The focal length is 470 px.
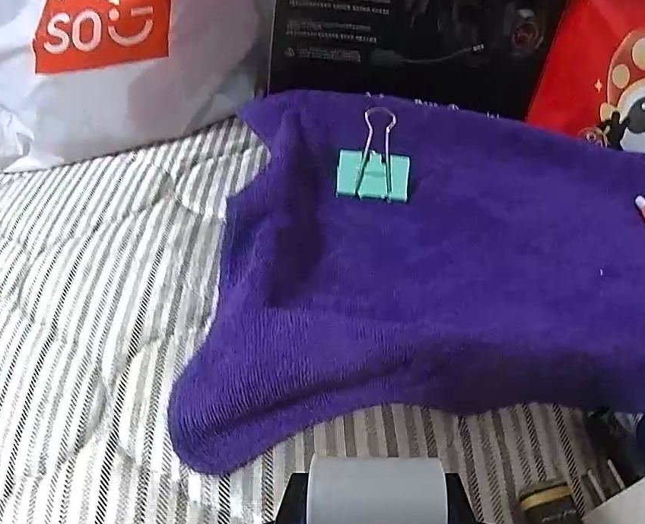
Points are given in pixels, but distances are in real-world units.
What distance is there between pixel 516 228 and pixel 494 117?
0.314 feet

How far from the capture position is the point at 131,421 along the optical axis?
0.552 ft

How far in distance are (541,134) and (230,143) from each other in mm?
224

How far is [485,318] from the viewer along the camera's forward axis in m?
0.21

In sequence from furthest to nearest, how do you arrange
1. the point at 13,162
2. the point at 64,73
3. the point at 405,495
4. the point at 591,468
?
the point at 13,162
the point at 64,73
the point at 591,468
the point at 405,495

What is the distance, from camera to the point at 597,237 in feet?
0.90

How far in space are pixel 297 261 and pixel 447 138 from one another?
17.0 centimetres

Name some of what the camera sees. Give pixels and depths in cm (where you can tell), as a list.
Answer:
- white Miniso bag [100,8]
- teal binder clip [373,173]: 27.0 cm
- white cylindrical bottle [375,504]: 8.9 cm
- purple towel [456,290]: 22.5 cm

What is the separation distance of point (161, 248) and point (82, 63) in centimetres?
12.9

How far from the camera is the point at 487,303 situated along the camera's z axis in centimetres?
22.0

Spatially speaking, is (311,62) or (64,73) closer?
(64,73)

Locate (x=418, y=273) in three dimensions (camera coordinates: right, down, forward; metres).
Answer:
(0.048, 0.005, 0.231)

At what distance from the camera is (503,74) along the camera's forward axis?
0.33 meters

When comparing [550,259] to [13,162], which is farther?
[13,162]

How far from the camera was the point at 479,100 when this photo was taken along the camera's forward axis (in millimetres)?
347

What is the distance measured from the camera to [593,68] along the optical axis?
0.988ft

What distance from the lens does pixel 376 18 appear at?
0.30 metres

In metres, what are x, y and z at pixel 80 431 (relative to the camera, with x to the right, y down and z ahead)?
(-0.101, 0.062, 0.163)
